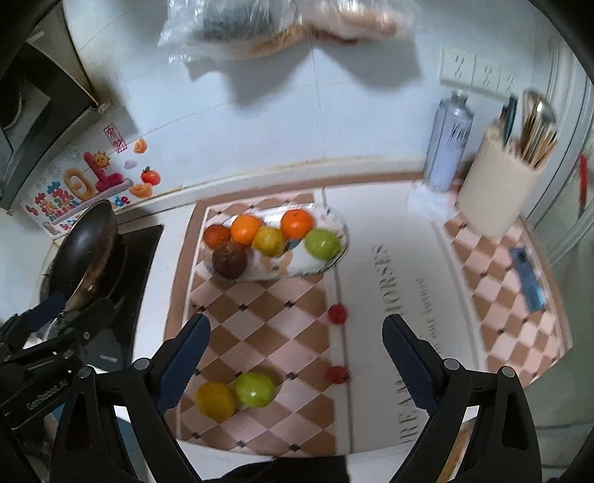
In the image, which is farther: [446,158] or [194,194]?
[194,194]

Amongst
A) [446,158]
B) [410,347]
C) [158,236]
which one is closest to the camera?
[410,347]

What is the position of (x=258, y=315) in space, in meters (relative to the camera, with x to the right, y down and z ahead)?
(-0.063, 0.106, 0.376)

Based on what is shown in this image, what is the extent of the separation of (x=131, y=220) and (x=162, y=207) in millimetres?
148

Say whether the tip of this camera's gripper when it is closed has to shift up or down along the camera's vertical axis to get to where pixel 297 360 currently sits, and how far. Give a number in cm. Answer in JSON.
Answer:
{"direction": "down", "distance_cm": 13.0}

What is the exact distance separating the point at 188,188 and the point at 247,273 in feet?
1.02

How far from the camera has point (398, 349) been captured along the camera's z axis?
0.292 feet

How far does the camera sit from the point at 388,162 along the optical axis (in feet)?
1.62

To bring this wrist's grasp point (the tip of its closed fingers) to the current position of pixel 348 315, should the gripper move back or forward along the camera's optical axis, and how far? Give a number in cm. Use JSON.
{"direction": "forward", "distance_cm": 22.4}

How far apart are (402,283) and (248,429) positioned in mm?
352

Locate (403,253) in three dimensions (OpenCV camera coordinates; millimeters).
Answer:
(202, 2, 397)

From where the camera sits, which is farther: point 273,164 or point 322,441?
point 273,164

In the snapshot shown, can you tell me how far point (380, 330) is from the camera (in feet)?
1.08

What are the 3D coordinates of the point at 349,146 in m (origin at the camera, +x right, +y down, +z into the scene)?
(0.121, -0.241, 0.471)

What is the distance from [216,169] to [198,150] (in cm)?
6.9

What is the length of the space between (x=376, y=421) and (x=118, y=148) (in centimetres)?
75.8

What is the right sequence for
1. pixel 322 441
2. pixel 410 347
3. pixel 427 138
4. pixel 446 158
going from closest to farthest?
pixel 410 347, pixel 322 441, pixel 446 158, pixel 427 138

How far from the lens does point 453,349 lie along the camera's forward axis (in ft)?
0.94

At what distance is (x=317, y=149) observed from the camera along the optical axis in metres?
0.48

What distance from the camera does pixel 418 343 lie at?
0.08 meters

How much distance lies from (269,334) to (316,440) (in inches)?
7.47

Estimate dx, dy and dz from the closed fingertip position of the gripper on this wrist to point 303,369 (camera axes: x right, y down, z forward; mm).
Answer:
(10, 141, 188)

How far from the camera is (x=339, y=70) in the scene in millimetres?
318

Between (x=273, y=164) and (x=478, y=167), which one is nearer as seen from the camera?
(x=478, y=167)

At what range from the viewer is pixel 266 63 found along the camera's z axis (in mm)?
302

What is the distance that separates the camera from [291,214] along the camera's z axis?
413 millimetres

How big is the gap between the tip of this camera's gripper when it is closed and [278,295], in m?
0.27
